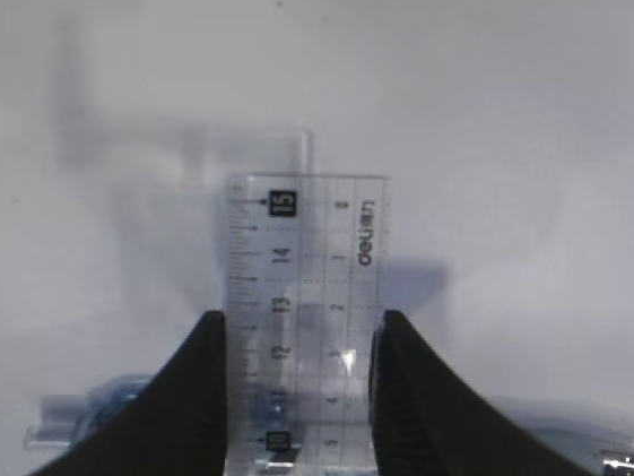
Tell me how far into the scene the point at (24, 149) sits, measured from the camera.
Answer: approximately 4.7 inches
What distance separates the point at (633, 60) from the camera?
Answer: approximately 4.8 inches
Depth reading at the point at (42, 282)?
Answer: approximately 5.0 inches
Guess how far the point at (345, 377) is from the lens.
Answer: approximately 4.7 inches
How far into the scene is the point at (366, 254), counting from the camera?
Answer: approximately 4.5 inches
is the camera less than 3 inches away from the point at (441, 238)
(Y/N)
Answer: N
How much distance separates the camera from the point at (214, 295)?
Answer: approximately 5.1 inches
